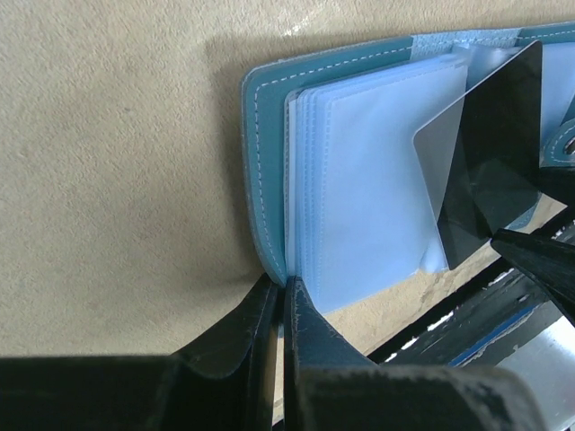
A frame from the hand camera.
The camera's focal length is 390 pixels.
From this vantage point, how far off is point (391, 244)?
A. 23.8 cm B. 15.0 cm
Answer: B
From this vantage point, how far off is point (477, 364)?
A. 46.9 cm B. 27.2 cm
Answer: B
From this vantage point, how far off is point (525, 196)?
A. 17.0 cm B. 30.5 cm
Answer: A
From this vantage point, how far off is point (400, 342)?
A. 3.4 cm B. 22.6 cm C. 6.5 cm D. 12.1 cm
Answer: B
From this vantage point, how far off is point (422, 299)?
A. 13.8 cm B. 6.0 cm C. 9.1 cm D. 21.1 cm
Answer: D
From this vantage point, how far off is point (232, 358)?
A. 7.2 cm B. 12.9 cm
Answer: A
